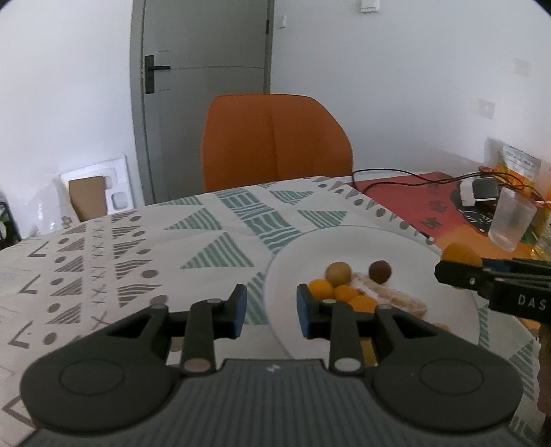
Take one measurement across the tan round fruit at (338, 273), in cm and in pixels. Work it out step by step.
Real size ≈ 2.7 cm
Edges: (324, 276), (352, 271)
Size in the image = sqrt((352 - 324)^2 + (276 - 271)^2) = 28 px
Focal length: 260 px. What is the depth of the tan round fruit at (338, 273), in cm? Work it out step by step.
Depth = focal length * real size / size in the image = 260 * 2.7 / 28 = 25.1 cm
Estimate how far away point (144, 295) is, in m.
0.22
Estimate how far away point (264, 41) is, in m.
1.31
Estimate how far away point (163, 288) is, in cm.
23.1
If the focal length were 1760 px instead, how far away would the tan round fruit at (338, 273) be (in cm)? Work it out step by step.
Depth = focal length * real size / size in the image = 1760 * 2.7 / 28 = 169.7 cm
